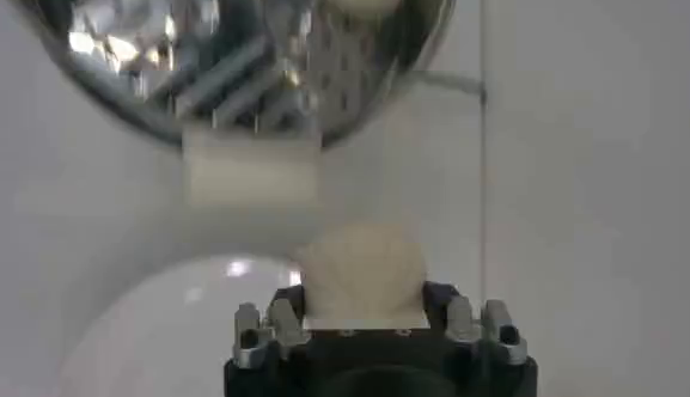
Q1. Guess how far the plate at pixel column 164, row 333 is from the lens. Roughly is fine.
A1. 39 centimetres

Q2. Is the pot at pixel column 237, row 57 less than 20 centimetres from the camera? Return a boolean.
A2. false

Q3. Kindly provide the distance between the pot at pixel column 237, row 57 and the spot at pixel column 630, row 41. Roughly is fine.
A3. 35 centimetres

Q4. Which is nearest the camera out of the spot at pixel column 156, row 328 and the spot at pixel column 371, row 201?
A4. the spot at pixel column 156, row 328

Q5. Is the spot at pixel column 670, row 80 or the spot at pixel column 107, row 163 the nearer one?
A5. the spot at pixel column 670, row 80

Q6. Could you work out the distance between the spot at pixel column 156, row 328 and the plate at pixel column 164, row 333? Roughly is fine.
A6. 1 centimetre

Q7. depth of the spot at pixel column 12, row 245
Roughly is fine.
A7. 37 centimetres

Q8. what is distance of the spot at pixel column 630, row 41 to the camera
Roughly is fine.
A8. 35 centimetres

